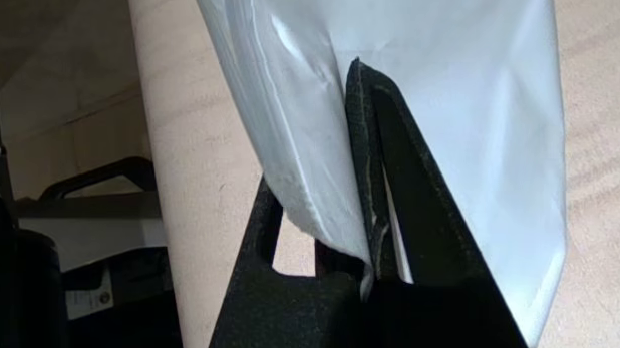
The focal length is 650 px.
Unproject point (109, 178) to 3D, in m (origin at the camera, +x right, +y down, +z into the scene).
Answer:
(-0.302, 0.005, 0.979)

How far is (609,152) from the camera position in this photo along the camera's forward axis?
20.7 cm

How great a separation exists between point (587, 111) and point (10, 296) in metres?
0.336

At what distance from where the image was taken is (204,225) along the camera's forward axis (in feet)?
0.756

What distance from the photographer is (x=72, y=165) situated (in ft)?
3.847

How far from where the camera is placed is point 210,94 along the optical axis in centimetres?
24.5

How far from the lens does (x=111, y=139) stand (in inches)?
46.18

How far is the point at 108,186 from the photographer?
3.306ft

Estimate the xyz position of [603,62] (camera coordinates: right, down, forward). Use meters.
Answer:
(0.098, -0.038, 0.218)

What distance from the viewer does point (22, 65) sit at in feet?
4.216

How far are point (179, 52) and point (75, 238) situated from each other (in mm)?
673

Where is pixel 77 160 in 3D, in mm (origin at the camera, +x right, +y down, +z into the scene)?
(-423, -25, 1175)

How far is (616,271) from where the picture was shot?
195mm

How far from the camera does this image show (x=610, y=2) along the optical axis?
22.6cm
